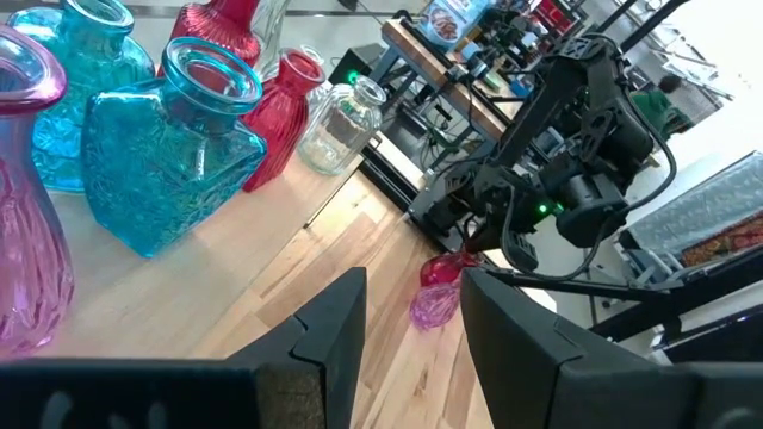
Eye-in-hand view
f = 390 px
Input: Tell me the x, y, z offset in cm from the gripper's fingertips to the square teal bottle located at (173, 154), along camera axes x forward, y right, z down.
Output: (8.0, -11.4, -5.1)
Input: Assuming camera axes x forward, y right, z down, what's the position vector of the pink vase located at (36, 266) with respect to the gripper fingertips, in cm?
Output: (3.8, -14.4, 0.0)
